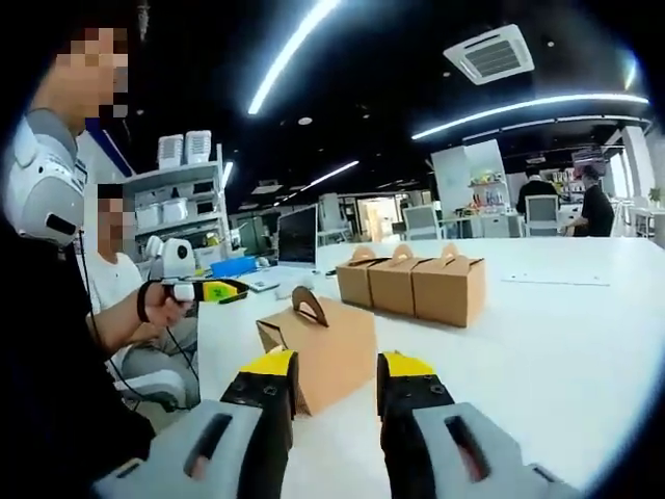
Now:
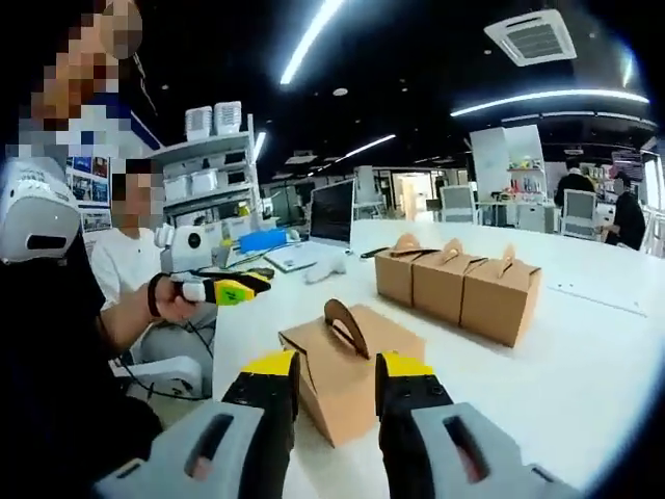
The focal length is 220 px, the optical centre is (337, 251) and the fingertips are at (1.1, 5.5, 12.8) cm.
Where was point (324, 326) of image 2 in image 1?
[293, 312]
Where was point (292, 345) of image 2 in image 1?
[268, 326]
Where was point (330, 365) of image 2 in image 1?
[300, 338]
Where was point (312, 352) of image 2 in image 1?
[284, 329]
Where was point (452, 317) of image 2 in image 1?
[408, 310]
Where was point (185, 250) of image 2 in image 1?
[173, 260]
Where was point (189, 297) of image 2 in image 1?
[179, 297]
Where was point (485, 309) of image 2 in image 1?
[434, 297]
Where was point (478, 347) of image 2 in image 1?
[433, 331]
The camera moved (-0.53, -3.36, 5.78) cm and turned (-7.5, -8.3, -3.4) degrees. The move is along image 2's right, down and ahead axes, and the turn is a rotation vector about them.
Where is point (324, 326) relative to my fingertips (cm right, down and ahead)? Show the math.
Same point in image 1: (293, 312)
Lens distortion: small
With the camera's turn undone = (293, 312) rotated by (7.5, 8.3, 3.4) degrees = (324, 279)
Parallax in y = 279 - 326 = -47 px
Pixels from centre = 279 - 251 = 28 px
Depth = (focal length · move down - pixels from centre · move ahead) / parallax = (220 · (-3.36) - 28 · 5.78) / (-47) = (-739.2 - 161.84) / (-47) = -901.04 / (-47) = 19.2 cm
Right of the camera ≈ -1.1 cm
Down from the camera ≈ 6.9 cm
Offset = (right, down, depth) - fingertips = (-1.1, 6.9, 19.2) - (1.1, 5.5, 12.8) = (-2.2, 1.4, 6.4) cm
Is that point where the fingertips would close? no
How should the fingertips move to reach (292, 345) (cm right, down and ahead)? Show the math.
Same point in image 1: (268, 326)
Lens distortion: small
With the camera's turn undone = (268, 326) rotated by (7.5, 8.3, 3.4) degrees = (300, 290)
Parallax in y = 290 - 345 = -55 px
Pixels from centre = 290 - 251 = 39 px
Depth = (focal length · move down - pixels from centre · move ahead) / parallax = (220 · (-3.36) - 39 · 5.78) / (-55) = (-739.2 - 225.42) / (-55) = -964.62 / (-55) = 17.5 cm
Right of the camera ≈ -3.9 cm
Down from the camera ≈ 8.2 cm
Offset = (right, down, depth) - fingertips = (-3.9, 8.2, 17.5) - (1.1, 5.5, 12.8) = (-5.0, 2.7, 4.7) cm
Is that point where the fingertips would close? no
